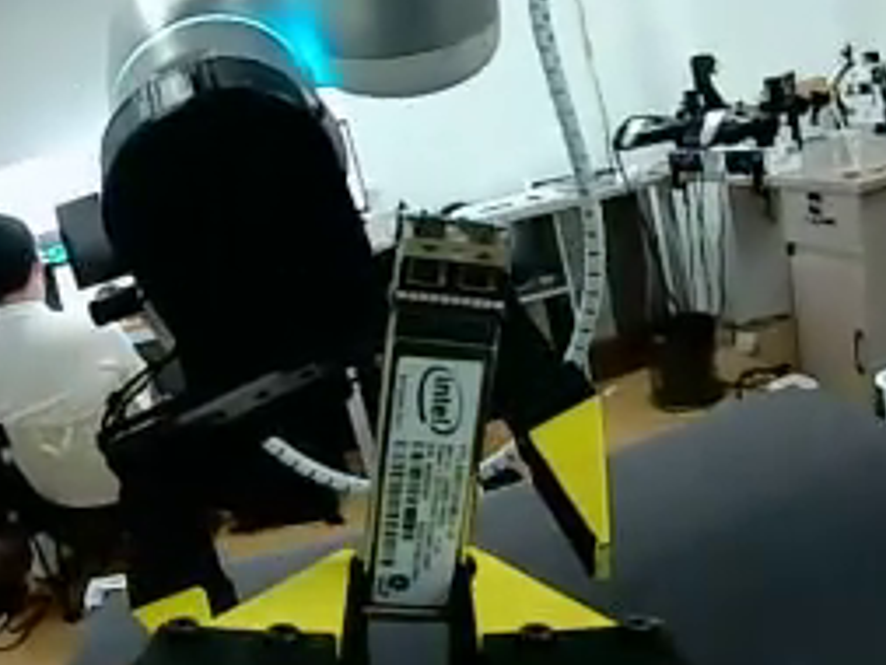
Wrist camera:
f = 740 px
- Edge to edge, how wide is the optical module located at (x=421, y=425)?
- It measures about 0.6 in.
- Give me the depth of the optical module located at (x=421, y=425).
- Close to 4.2 in.
